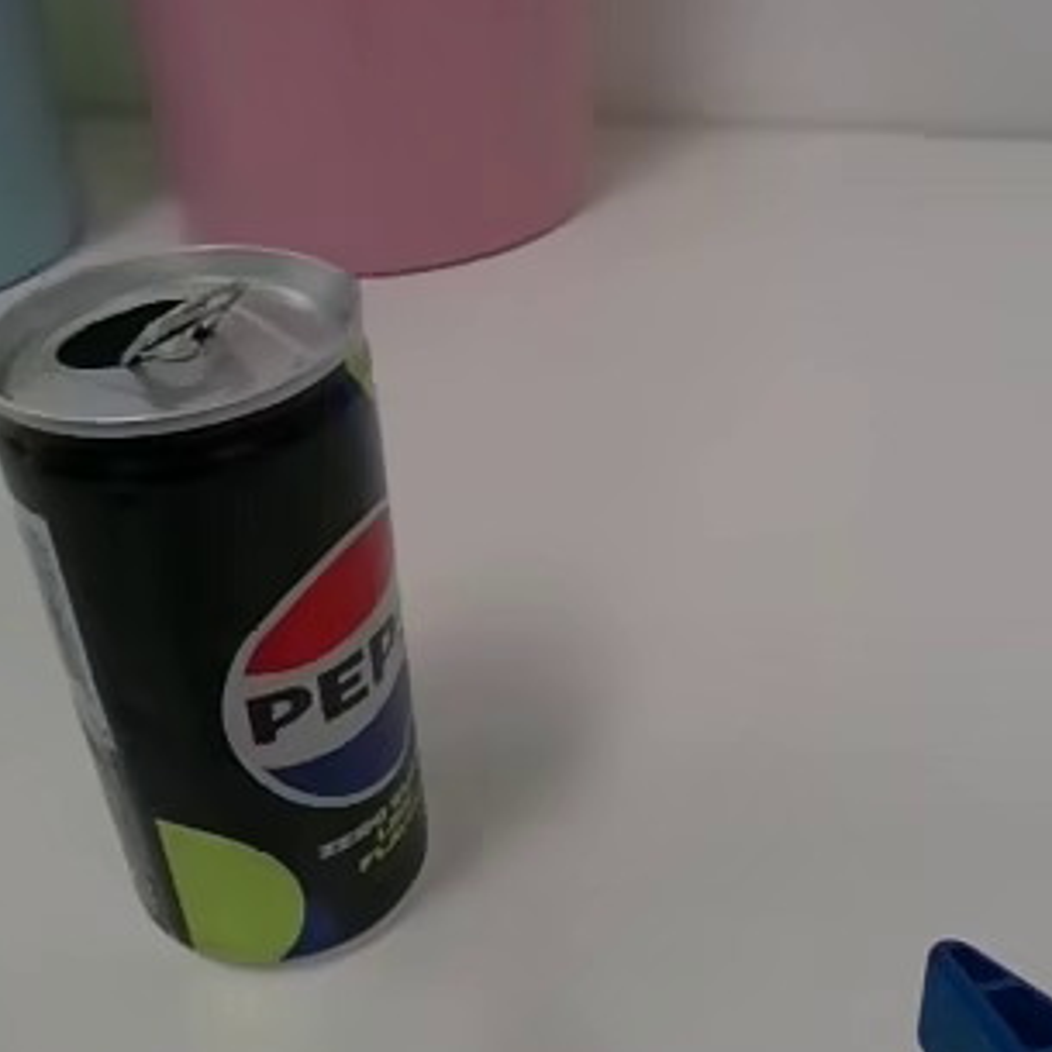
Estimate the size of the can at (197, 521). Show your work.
Actual size ~ 11.2 cm
Opposite edges: (155, 255), (268, 967)
Size in the image = sqrt((268 - 155)**2 + (967 - 255)**2) = 721 px
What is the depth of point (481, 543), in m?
0.312
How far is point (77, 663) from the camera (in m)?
0.192
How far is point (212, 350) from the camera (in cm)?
17.7
